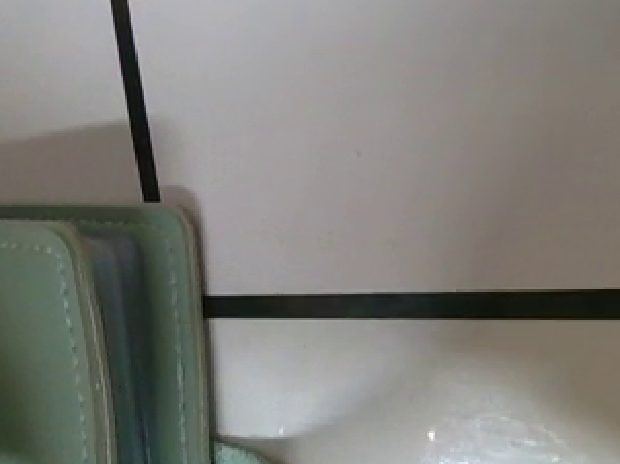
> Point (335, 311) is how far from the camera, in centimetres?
Its depth is about 12.3 centimetres.
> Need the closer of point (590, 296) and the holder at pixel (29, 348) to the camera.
point (590, 296)
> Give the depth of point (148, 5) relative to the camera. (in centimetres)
Somewhere near 12.9 centimetres.
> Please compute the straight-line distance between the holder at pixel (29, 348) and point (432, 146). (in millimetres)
About 72 millimetres, straight-line.
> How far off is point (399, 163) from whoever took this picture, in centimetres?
11.3 centimetres from the camera.
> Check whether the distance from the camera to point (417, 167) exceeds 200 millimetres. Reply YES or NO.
NO
